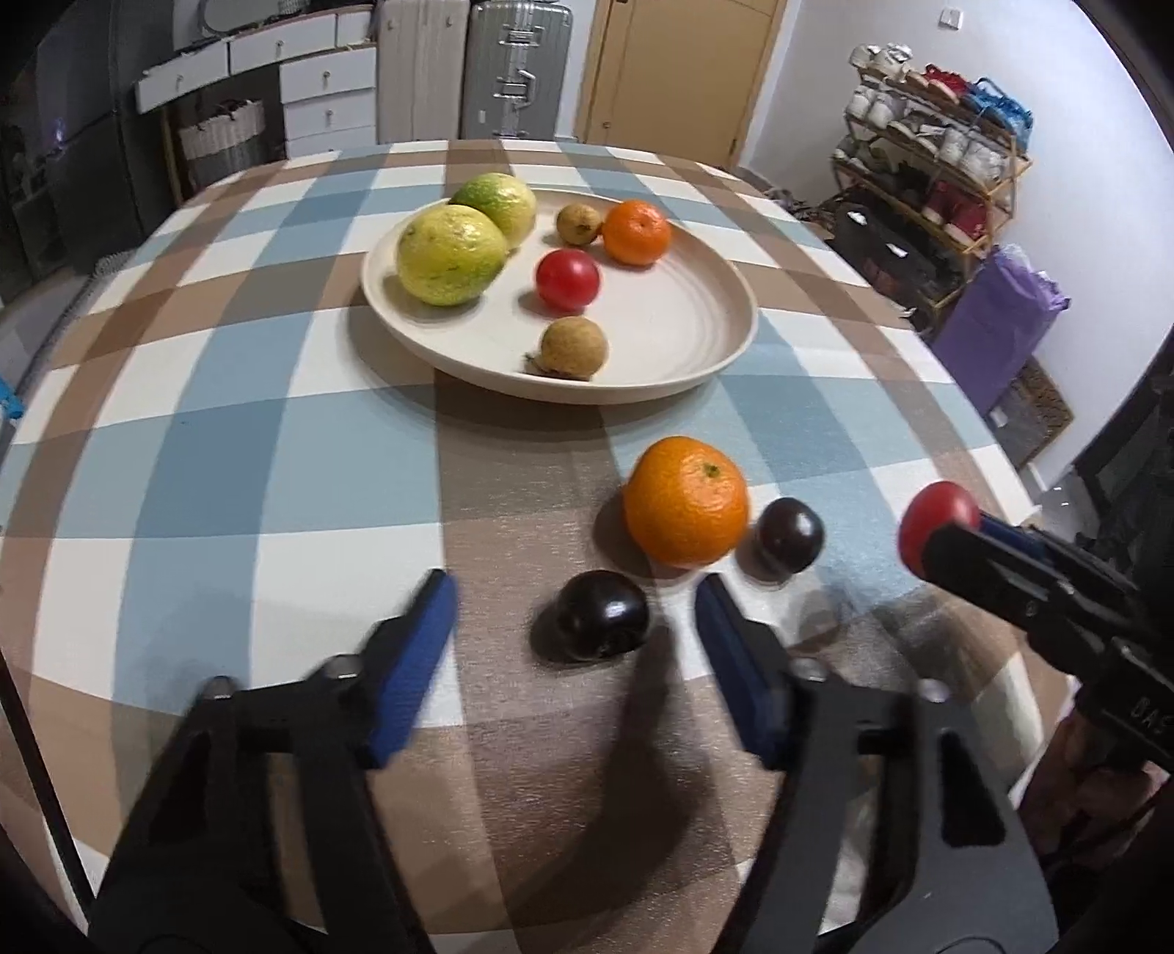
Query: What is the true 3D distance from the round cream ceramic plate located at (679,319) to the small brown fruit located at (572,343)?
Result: 87 millimetres
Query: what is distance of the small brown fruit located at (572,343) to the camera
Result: 169 millimetres
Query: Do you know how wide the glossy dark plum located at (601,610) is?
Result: 25 millimetres
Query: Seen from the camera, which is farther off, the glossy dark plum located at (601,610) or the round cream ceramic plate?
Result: The round cream ceramic plate
